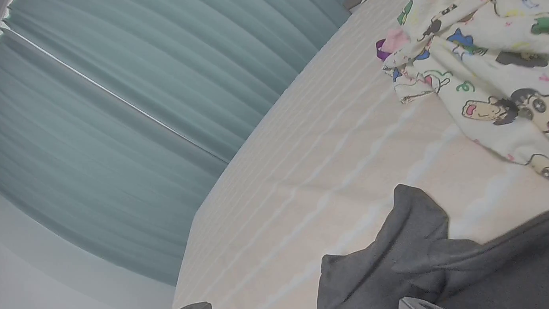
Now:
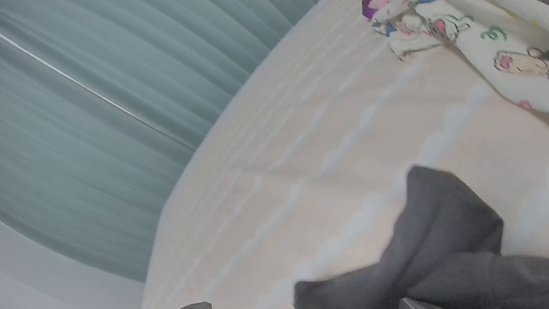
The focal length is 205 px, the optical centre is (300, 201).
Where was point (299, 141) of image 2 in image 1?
[326, 163]
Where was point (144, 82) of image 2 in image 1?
[181, 98]
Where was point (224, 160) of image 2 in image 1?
[259, 173]
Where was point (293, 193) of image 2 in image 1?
[321, 202]
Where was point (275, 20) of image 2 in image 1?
[300, 44]
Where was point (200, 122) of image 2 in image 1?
[232, 137]
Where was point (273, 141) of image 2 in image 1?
[305, 162]
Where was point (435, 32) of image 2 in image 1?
[426, 83]
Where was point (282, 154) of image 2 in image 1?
[312, 172]
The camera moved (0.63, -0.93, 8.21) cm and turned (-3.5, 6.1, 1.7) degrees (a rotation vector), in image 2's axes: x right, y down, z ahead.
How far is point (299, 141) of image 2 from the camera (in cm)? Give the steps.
Match in image 1: (326, 163)
Lens distortion: small
Without the rotation = (326, 163) rotated by (3.5, -6.1, -1.7) degrees = (303, 150)
Parallax in y = 150 - 141 = 9 px, too small to triangulate
Depth by eye ≈ 25.2 cm
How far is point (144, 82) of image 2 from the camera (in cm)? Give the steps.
Match in image 1: (181, 98)
Lens distortion: too large to triangulate
Depth by eye ≈ 90.2 cm
